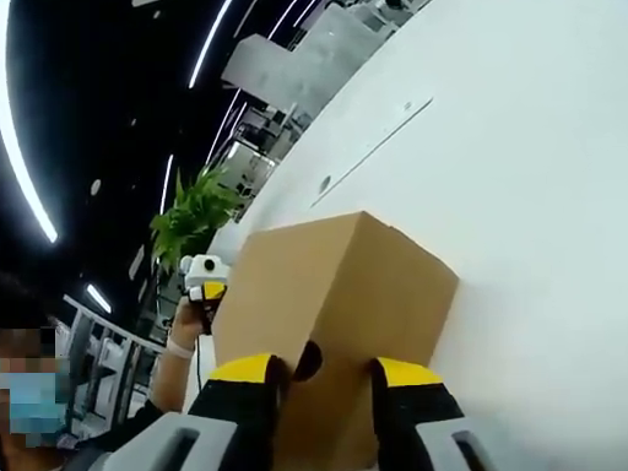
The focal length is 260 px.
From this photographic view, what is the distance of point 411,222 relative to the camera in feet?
0.735

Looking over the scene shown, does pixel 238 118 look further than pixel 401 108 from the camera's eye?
Yes

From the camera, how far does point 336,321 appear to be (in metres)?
0.106

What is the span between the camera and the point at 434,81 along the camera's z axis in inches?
11.17

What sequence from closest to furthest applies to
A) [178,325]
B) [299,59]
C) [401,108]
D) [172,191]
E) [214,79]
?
1. [401,108]
2. [178,325]
3. [299,59]
4. [214,79]
5. [172,191]

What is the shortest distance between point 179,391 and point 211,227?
0.458 m

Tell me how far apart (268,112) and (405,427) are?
5540 millimetres

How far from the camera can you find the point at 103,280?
3.204 m

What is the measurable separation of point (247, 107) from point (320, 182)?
528.2cm

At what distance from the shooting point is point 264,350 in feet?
0.416

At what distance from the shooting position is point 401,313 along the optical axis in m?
0.121

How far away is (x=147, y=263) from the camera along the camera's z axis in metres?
4.734

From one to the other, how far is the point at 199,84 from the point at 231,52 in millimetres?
1089

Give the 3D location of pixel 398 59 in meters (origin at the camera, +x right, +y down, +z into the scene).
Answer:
(0.185, -0.392, 0.453)

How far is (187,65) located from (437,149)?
4523 millimetres

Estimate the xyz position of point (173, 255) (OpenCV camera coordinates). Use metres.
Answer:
(-0.444, 0.062, 0.729)

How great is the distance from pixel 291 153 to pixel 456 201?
89.2 centimetres

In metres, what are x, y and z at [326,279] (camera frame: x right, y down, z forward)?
(0.006, 0.019, 0.112)

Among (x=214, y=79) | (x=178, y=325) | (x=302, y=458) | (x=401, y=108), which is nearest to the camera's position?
(x=302, y=458)

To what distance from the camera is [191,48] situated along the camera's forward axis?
294.5 cm

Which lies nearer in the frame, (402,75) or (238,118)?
(402,75)

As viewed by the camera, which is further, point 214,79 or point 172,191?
point 172,191

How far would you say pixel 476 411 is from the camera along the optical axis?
0.314 feet
